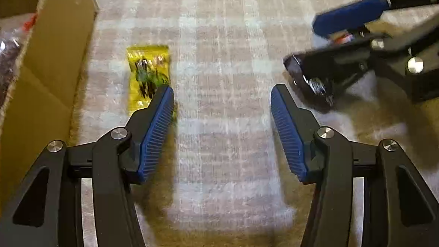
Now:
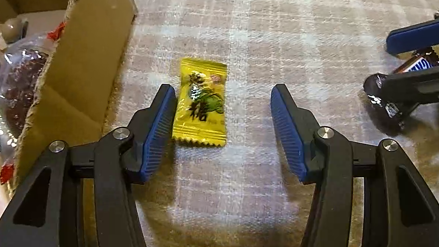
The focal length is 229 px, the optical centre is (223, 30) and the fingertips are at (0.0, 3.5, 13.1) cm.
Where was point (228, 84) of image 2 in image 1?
[179, 64]
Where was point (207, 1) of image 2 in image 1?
out of view
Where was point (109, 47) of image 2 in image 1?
[75, 40]
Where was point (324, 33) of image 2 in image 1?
[267, 16]
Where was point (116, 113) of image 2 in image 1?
[84, 98]
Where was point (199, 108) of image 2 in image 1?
[147, 87]
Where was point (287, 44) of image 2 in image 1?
[232, 27]
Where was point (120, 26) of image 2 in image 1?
[84, 21]
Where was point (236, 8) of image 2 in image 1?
out of view
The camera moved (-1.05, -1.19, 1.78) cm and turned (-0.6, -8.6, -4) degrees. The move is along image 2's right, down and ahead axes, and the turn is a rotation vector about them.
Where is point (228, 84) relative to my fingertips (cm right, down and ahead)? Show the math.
In image 1: (179, 64)
Lens distortion: small
Without the rotation = (179, 64) rotated by (0.6, 8.6, 4) degrees = (212, 59)
Disparity in y = 59 − 84 = -25 px
Pixels from centre = 59 − 30 = 29 px
Depth = (focal length × move down − pixels from centre × move ahead) ÷ disparity = (229 × (-1.19) − 29 × 1.78) ÷ (-25) = (-272.51 − 51.62) ÷ (-25) = -324.13 ÷ (-25) = 13.0 cm
Right of the camera = (x − centre x) × depth ÷ focal length = (228 − 223) × 13.0 ÷ 229 = 0.3 cm
Down from the camera = (y − centre y) × depth ÷ focal length = (84 − 30) × 13.0 ÷ 229 = 3.1 cm
Offset = (right, down, depth) − fingertips = (0.3, 3.1, 13.0) − (0.0, 3.5, 13.1) = (0.3, -0.4, -0.1) cm
Would the fingertips close on that exact spot? yes
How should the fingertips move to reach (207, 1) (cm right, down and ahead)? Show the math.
In image 1: out of view, so can't triangulate
Depth by eye ≈ 17.3 cm
Right of the camera = (x − centre x) × depth ÷ focal length = (207 − 223) × 17.3 ÷ 229 = -1.2 cm
Down from the camera = (y − centre y) × depth ÷ focal length = (1 − 30) × 17.3 ÷ 229 = -2.2 cm
Offset = (right, down, depth) − fingertips = (-1.2, -2.2, 17.3) − (0.0, 3.5, 13.1) = (-1.2, -5.7, 4.2) cm
Would the fingertips close on that exact spot? no
